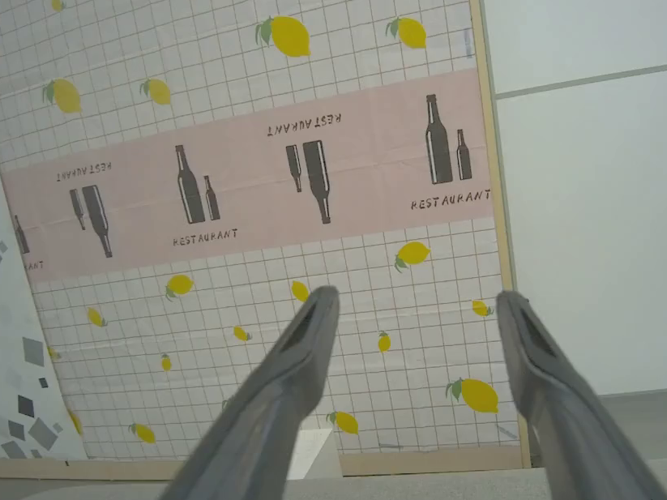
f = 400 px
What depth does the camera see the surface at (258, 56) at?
0.922 meters.
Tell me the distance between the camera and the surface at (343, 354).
0.955 meters.
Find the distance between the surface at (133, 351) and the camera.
1.144 meters.
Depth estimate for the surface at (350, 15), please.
0.847 meters.
